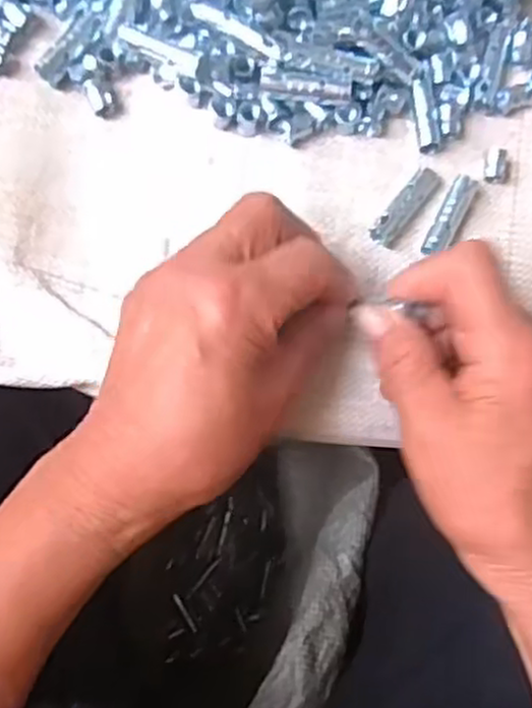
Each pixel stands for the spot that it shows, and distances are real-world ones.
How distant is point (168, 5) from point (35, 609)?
254 millimetres

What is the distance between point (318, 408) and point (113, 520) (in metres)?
0.101

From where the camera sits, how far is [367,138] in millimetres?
351

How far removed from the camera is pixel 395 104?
347mm

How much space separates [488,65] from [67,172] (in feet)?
0.640

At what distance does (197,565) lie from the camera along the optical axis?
638 millimetres

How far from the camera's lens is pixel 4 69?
35.0 cm

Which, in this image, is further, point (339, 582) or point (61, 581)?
point (339, 582)

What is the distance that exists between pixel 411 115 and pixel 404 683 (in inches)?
10.97

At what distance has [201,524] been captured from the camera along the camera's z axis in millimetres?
642

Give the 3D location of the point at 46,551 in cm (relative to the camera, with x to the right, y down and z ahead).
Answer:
(-7.5, 6.8, 25.7)

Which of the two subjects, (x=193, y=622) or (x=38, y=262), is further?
(x=193, y=622)

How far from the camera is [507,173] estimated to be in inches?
13.83

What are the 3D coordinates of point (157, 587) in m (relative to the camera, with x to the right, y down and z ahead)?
(-0.093, 0.201, 0.630)

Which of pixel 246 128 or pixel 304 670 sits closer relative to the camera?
pixel 246 128

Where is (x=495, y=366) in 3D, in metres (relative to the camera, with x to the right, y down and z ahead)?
(0.080, 0.004, 0.256)

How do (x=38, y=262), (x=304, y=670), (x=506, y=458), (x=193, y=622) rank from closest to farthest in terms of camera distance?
(x=506, y=458) → (x=38, y=262) → (x=304, y=670) → (x=193, y=622)

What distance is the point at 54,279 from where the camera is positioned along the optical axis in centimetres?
33.7

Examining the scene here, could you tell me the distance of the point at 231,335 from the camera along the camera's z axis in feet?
0.850

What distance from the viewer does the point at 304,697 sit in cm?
44.0

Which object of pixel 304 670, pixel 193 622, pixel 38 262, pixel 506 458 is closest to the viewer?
pixel 506 458

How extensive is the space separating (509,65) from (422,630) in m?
0.278

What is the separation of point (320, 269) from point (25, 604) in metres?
0.158
